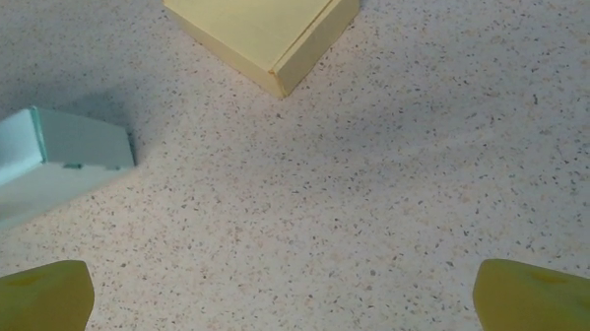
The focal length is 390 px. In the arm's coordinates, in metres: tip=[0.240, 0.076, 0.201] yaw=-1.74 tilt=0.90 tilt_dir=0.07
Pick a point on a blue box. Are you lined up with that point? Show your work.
Blue box: at (53, 155)
Spot straight below the gripper: (363, 294)
Gap right in the picture ≈ -0.188 m
Gap up in the picture ≈ 0.088 m
Picture right, in the arm's axes = (cos(yaw), sin(yaw)) = (cos(-1.74), sin(-1.74)) = (-0.168, -0.986)
Picture up, in the arm's axes = (-sin(yaw), cos(yaw)) = (0.986, -0.168)
Move = gap right * picture right + gap up * picture up = -0.188 * (-0.168, -0.986) + 0.088 * (0.986, -0.168) = (0.118, 0.171) m
Target = tip + move = (0.240, 0.076) + (0.118, 0.171) = (0.358, 0.247) m
Length of the move = sqrt(0.118^2 + 0.171^2) = 0.208 m
Lined up (within 0.02 m)? 0.208 >= 0.02, so no
